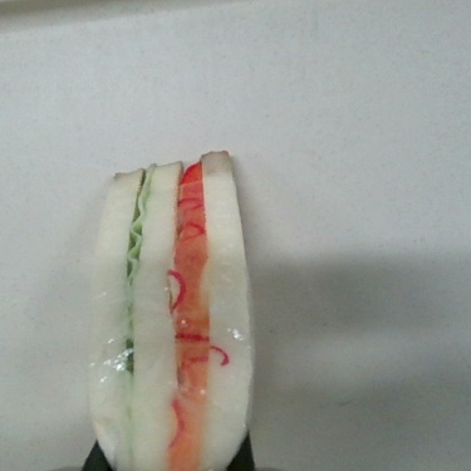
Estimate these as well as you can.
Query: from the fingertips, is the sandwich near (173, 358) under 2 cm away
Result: nope
